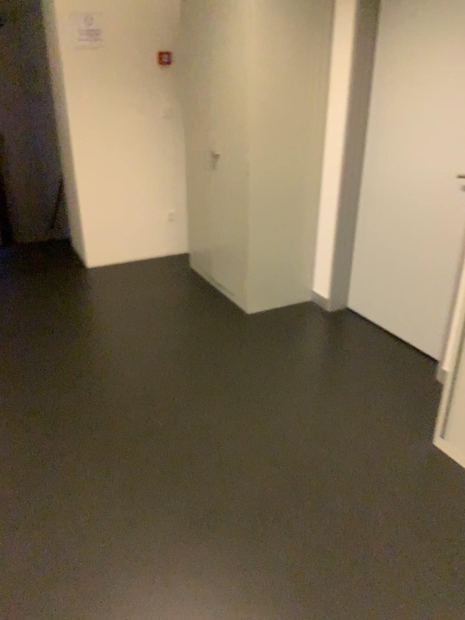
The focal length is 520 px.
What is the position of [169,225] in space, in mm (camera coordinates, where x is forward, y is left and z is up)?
(4355, 517, 650)

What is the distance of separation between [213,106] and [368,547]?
2.72 m

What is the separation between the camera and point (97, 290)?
3719 millimetres

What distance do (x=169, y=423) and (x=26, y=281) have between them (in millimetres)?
2078

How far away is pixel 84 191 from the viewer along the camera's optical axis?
3.90 m

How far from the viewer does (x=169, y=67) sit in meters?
3.86

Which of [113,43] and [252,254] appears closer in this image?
[252,254]

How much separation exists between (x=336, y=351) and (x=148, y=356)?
1.06 m

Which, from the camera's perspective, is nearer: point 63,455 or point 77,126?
point 63,455

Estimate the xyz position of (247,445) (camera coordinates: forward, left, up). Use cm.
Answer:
(221, -7, -60)

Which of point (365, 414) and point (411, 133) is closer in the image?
point (365, 414)

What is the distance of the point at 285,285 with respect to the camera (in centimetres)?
345

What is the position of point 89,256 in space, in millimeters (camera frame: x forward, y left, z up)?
(4105, 1116, 366)

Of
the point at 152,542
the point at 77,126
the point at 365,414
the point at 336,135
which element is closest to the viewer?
the point at 152,542

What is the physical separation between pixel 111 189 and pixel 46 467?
249 centimetres

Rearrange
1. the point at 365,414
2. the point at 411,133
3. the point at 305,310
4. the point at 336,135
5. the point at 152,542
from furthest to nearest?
the point at 305,310, the point at 336,135, the point at 411,133, the point at 365,414, the point at 152,542

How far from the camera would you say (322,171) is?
3.24 metres

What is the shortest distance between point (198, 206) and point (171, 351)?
147 centimetres

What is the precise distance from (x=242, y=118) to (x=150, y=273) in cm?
152

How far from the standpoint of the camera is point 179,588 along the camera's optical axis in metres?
1.60

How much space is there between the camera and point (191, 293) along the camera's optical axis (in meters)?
3.71

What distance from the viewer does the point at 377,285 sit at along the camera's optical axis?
3.21m

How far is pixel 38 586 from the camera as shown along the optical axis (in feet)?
5.26
